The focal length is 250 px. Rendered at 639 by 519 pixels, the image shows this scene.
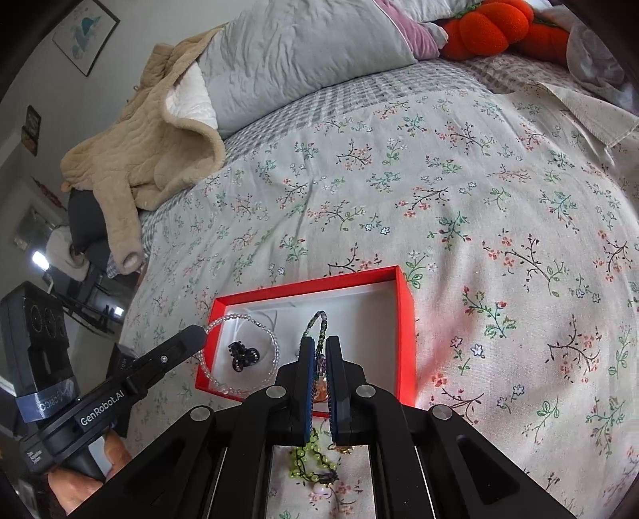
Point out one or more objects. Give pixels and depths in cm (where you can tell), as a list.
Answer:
- dark green bead bracelet (319,319)
- clear bracelet (239,316)
- lime green bracelet (312,458)
- black hair clip (243,355): 19.0 cm
- red box (405,319)
- beige jacket (151,135): 65.4 cm

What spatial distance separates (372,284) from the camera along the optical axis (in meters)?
0.165

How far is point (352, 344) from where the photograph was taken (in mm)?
159

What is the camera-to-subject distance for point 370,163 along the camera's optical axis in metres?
0.314

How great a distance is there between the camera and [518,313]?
14.1 cm

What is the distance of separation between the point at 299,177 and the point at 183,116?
0.438 m

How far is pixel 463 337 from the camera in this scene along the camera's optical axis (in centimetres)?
15.6

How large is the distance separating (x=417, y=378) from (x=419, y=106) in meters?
0.355

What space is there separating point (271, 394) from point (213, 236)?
1.385ft

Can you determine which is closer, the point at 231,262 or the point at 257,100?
the point at 231,262

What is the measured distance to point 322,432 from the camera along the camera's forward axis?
0.171 meters

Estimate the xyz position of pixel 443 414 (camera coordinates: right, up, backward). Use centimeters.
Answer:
(3.9, -4.3, -6.3)

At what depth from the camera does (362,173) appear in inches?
12.39

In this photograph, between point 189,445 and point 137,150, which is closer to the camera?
point 189,445

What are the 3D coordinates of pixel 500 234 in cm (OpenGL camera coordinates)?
(15.8, 4.1, -17.3)

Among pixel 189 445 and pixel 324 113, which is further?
pixel 324 113

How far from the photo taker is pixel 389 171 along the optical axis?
292 mm

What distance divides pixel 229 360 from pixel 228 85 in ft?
2.407
